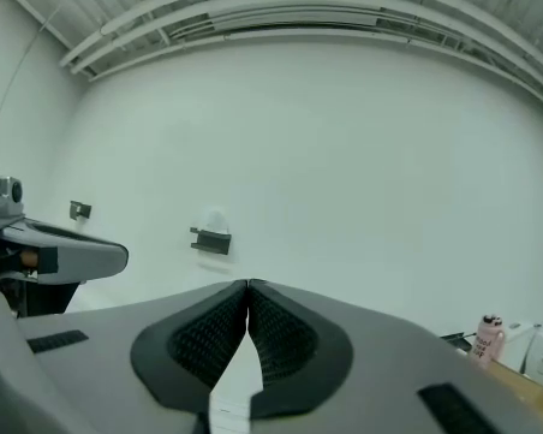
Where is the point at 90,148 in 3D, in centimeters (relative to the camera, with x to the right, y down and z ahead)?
(-157.0, -54.5, 105.2)

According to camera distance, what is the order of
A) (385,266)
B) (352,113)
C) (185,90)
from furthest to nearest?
(185,90) → (352,113) → (385,266)

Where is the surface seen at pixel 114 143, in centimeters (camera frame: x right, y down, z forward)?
(-120.2, -53.1, 101.5)

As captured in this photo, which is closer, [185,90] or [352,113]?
[352,113]

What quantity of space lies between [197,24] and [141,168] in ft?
4.070

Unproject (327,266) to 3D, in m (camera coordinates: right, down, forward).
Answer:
(0.241, 0.214, 0.779)

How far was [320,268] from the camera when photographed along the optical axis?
780 millimetres

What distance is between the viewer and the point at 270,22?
90.6 centimetres

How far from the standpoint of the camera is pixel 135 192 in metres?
0.932

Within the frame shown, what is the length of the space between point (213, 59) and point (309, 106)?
88.0cm

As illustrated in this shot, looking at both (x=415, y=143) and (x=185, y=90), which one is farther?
(x=185, y=90)

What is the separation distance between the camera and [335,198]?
812 mm

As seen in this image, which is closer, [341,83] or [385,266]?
[385,266]

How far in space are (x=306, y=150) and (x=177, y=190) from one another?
72.1 centimetres

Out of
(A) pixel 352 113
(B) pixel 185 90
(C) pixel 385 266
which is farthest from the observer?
(B) pixel 185 90

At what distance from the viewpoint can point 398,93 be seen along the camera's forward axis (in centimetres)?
84.2

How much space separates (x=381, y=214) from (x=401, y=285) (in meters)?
0.333

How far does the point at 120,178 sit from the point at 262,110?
3.419ft

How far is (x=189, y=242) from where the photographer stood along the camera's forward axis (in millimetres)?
857

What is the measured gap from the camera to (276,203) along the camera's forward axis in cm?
83.8

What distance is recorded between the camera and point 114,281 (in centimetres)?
87.2

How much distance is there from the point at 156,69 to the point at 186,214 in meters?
1.417

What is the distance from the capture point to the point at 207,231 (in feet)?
2.515
